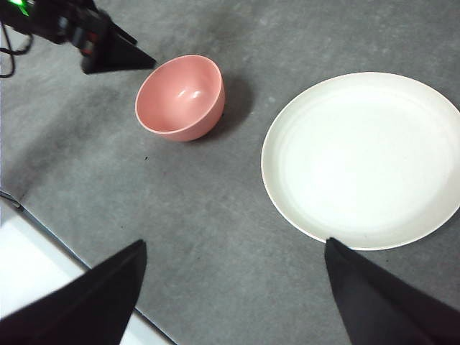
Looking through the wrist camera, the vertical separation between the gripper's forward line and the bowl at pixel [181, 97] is 0.4 centimeters up.
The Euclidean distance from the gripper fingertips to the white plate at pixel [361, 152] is 26.8 centimeters.
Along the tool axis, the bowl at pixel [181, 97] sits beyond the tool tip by 36.2 centimeters.
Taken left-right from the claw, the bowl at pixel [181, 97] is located 7.7 centimeters left.
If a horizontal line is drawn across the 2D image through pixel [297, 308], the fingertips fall above it.
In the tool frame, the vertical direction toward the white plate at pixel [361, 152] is down.
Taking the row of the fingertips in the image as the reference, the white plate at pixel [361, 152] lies above it.
